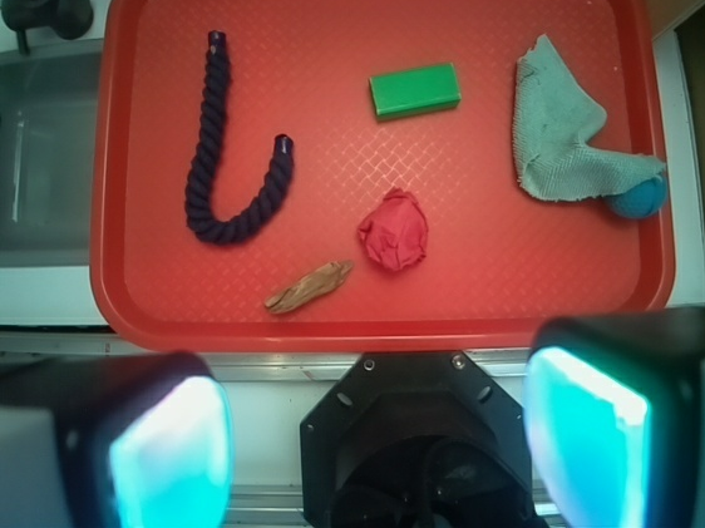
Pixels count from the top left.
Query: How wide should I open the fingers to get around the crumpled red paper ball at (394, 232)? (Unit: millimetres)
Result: 46 millimetres
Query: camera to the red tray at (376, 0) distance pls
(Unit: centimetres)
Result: 31.2 centimetres
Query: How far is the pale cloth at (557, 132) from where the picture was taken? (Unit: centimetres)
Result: 29.0 centimetres
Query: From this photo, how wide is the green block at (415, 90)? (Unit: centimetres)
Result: 3.1 centimetres
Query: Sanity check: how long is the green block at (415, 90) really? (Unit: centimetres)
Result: 6.1 centimetres
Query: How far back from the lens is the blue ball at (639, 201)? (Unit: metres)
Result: 0.278 metres
